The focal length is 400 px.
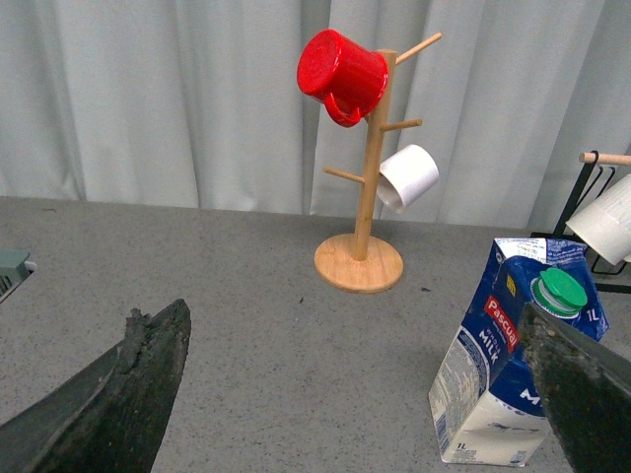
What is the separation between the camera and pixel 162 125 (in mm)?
616

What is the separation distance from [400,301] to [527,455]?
0.23m

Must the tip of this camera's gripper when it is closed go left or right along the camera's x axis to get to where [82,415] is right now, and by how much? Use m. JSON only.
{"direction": "left", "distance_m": 0.047}

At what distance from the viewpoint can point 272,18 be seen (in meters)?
0.53

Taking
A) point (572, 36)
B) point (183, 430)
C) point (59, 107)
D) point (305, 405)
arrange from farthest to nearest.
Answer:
1. point (59, 107)
2. point (572, 36)
3. point (305, 405)
4. point (183, 430)

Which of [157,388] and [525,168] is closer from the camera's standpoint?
[157,388]

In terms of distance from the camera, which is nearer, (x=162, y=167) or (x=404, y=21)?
(x=404, y=21)

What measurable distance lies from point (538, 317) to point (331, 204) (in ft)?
1.97

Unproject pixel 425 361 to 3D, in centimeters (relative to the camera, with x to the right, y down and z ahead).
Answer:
(12.5, 13.5, 44.3)

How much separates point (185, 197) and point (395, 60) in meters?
0.43

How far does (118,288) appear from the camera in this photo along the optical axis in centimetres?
51.3

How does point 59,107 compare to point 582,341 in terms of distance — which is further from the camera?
point 59,107

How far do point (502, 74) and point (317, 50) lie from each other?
1.046 ft

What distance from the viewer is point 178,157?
0.65 metres

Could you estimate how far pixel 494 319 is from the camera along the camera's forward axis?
0.975ft

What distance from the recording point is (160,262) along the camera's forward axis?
1.840 feet

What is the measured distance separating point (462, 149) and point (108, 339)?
0.57 m

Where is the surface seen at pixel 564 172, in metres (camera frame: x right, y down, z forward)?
(0.426, -0.118, 0.667)

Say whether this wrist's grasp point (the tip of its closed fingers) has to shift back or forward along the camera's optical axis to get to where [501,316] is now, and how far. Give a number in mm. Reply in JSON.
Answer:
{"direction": "forward", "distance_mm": 186}

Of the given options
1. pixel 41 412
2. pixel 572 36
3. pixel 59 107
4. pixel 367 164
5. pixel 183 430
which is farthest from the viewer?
pixel 59 107

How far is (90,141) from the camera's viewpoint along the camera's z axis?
636mm

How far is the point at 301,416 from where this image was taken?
378 mm

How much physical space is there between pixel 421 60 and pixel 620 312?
437 mm

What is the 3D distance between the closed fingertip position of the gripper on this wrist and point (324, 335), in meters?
0.38

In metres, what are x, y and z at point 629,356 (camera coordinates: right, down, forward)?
(0.374, 0.136, 0.463)

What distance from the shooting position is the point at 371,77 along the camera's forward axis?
0.39 metres

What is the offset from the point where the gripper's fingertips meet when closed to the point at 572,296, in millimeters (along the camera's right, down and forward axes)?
(151, 16, 143)
